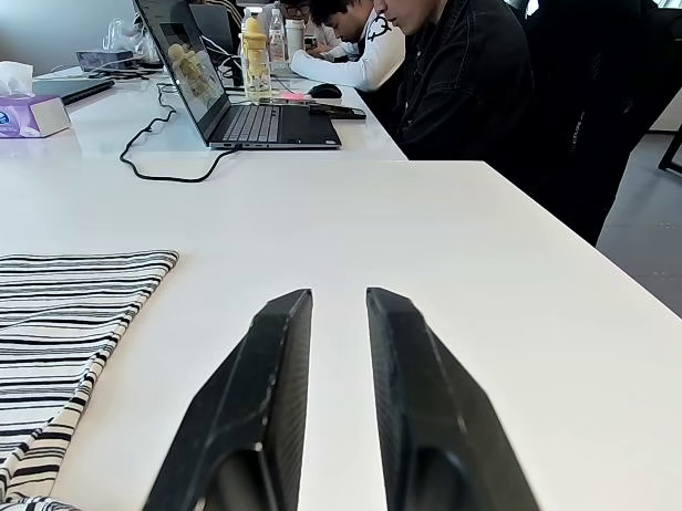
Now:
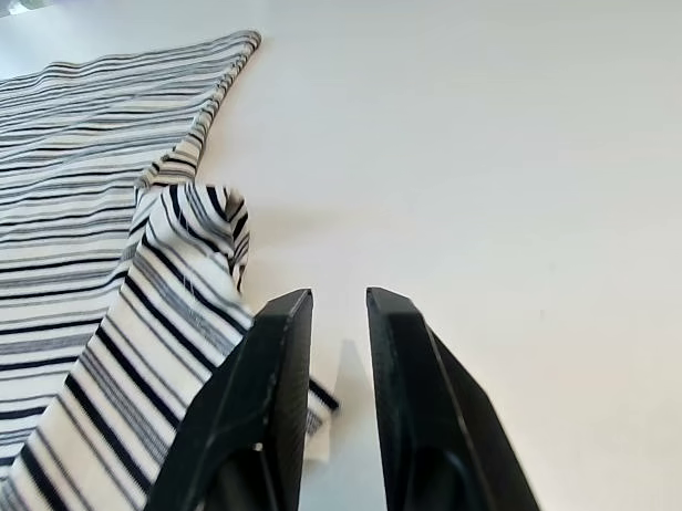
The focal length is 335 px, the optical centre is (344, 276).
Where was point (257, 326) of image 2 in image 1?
on the gripper
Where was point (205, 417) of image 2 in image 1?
on the gripper
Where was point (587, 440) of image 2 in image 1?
out of view
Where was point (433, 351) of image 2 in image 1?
on the gripper
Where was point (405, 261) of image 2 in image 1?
out of view
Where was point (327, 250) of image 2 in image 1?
out of view
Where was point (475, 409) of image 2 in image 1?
on the gripper
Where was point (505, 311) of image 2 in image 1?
out of view
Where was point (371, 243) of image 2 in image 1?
out of view
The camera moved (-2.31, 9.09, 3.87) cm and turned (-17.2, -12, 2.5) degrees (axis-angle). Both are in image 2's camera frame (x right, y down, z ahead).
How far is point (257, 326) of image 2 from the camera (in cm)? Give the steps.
Same point in image 1: it moves with the camera, so can't triangulate
Depth by eye ≈ 7.4 cm
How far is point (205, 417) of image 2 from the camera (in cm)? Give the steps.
Same point in image 1: it moves with the camera, so can't triangulate
Depth by eye ≈ 6.0 cm
